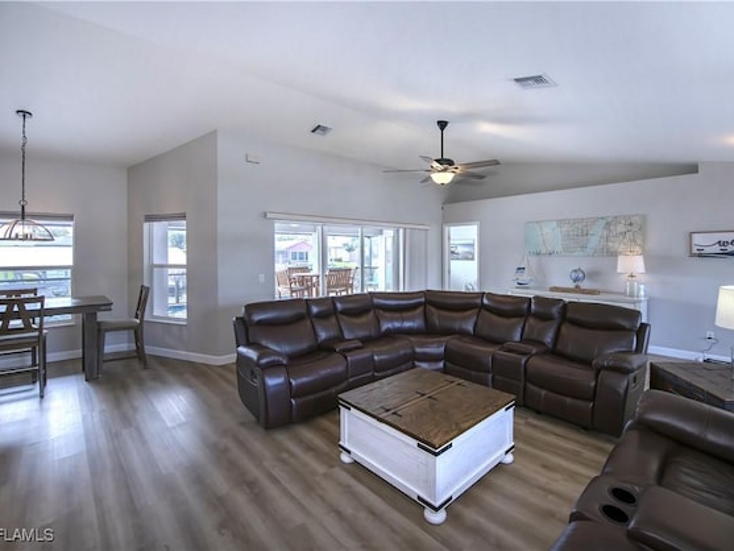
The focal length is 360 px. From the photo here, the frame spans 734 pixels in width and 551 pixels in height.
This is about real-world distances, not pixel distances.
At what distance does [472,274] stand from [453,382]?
4.89 metres

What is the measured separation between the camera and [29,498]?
2331mm

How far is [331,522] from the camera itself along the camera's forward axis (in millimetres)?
2044

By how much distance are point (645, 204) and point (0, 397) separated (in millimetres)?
8334

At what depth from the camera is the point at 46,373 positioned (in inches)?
186

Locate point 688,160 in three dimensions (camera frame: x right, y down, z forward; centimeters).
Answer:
(435, -156, 466)

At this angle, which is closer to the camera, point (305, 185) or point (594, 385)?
point (594, 385)

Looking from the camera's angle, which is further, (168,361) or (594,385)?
(168,361)

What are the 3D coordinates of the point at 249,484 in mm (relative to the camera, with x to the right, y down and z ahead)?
(-754, 1357, 2410)

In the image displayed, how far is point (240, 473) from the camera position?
2529 millimetres

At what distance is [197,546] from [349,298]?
293 centimetres

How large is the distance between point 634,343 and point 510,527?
2.22 m

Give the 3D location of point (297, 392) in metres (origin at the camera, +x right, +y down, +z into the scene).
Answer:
(-0.59, 1.01, 3.18)

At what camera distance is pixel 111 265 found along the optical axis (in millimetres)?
5607

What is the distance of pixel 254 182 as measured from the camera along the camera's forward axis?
5.18m

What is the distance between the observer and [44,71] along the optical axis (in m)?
3.15

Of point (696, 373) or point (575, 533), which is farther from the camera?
point (696, 373)

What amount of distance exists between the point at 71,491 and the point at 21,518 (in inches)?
10.0

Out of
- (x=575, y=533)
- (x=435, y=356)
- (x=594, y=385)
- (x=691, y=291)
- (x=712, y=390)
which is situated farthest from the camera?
(x=691, y=291)

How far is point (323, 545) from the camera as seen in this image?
1.89 metres

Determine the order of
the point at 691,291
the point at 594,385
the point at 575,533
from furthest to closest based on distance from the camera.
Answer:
1. the point at 691,291
2. the point at 594,385
3. the point at 575,533

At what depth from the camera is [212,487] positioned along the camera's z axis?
7.85 ft

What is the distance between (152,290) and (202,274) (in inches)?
42.2
